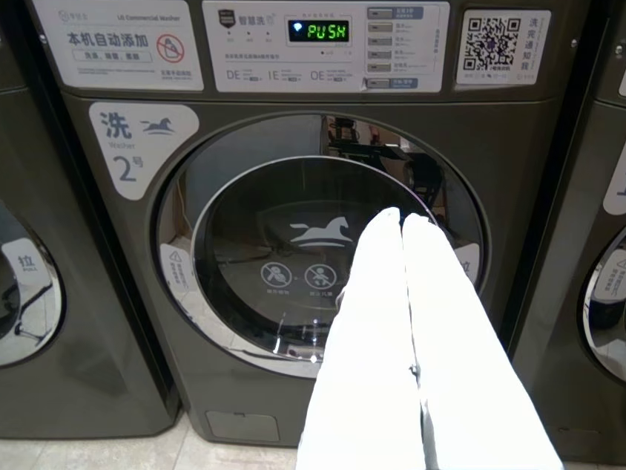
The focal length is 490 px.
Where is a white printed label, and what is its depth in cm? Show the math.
Pixel: (120, 38)
Edges: (48, 41), (195, 45)
Span in pixels = √((195 - 48)² + (45 - 41)²) = 147 px
True span ≈ 18.3 cm
Distance = focal length × true span / span in pixels = 490 × 18.3 / 147 = 61.0 cm
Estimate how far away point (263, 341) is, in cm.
92.7
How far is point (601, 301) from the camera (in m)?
0.813
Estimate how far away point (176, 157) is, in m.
0.678
